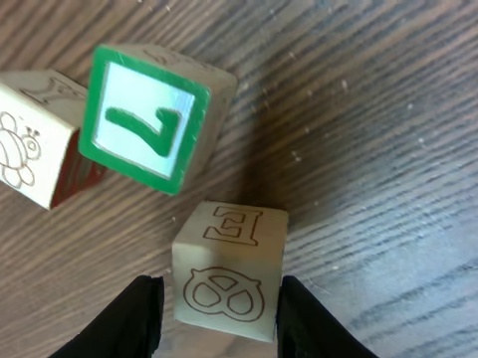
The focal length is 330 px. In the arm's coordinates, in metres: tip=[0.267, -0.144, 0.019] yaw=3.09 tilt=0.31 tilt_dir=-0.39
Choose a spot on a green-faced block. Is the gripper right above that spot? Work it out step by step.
Green-faced block: at (141, 117)
Going straight down, the gripper lands at: (205, 293)
Offset right in the picture ≈ -0.016 m
Offset up in the picture ≈ 0.051 m
Picture right, in the arm's axes = (cos(yaw), sin(yaw)) = (cos(3.09), sin(3.09)) = (-0.999, 0.052)
Picture up, in the arm's axes = (-sin(yaw), cos(yaw)) = (-0.052, -0.999)
Move = offset right × picture right + offset up × picture up = -0.016 × (-0.999, 0.052) + 0.051 × (-0.052, -0.999) = (0.013, -0.052) m
Goal = tip + move = (0.267, -0.144) + (0.013, -0.052) = (0.280, -0.196) m
Distance to move = √(0.013² + (-0.052)²) = 0.054 m
Lined up (within 0.02 m)? 0.054 ≥ 0.02, so no
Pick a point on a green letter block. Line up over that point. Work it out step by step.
Green letter block: at (177, 149)
Going straight down, the gripper lands at: (205, 293)
Offset right in the picture ≈ -0.006 m
Offset up in the picture ≈ 0.044 m
Picture right, in the arm's axes = (cos(yaw), sin(yaw)) = (cos(3.09), sin(3.09)) = (-0.999, 0.052)
Picture up, in the arm's axes = (-sin(yaw), cos(yaw)) = (-0.052, -0.999)
Move = offset right × picture right + offset up × picture up = -0.006 × (-0.999, 0.052) + 0.044 × (-0.052, -0.999) = (0.004, -0.044) m
Goal = tip + move = (0.267, -0.144) + (0.004, -0.044) = (0.271, -0.188) m
Distance to move = √(0.004² + (-0.044)²) = 0.044 m
Lined up before the move (within 0.02 m)? 0.044 ≥ 0.02, so no
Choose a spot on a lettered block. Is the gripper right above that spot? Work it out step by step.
Lettered block: at (230, 268)
Going straight down, the gripper lands at: (205, 293)
Offset right in the picture ≈ 0.007 m
Offset up in the picture ≈ 0.010 m
Picture right, in the arm's axes = (cos(yaw), sin(yaw)) = (cos(3.09), sin(3.09)) = (-0.999, 0.052)
Picture up, in the arm's axes = (-sin(yaw), cos(yaw)) = (-0.052, -0.999)
Move = offset right × picture right + offset up × picture up = 0.007 × (-0.999, 0.052) + 0.010 × (-0.052, -0.999) = (-0.008, -0.010) m
Goal = tip + move = (0.267, -0.144) + (-0.008, -0.010) = (0.259, -0.154) m
Distance to move = √((-0.008)² + (-0.010)²) = 0.013 m
Lined up (within 0.02 m)? 0.013 < 0.02, so yes
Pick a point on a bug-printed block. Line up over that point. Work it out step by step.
Bug-printed block: at (14, 144)
Going straight down, the gripper lands at: (205, 293)
Offset right in the picture ≈ -0.056 m
Offset up in the picture ≈ 0.041 m
Picture right, in the arm's axes = (cos(yaw), sin(yaw)) = (cos(3.09), sin(3.09)) = (-0.999, 0.052)
Picture up, in the arm's axes = (-sin(yaw), cos(yaw)) = (-0.052, -0.999)
Move = offset right × picture right + offset up × picture up = -0.056 × (-0.999, 0.052) + 0.041 × (-0.052, -0.999) = (0.054, -0.044) m
Goal = tip + move = (0.267, -0.144) + (0.054, -0.044) = (0.321, -0.188) m
Distance to move = √(0.054² + (-0.044)²) = 0.070 m
Lined up before the move (within 0.02 m)? 0.070 ≥ 0.02, so no
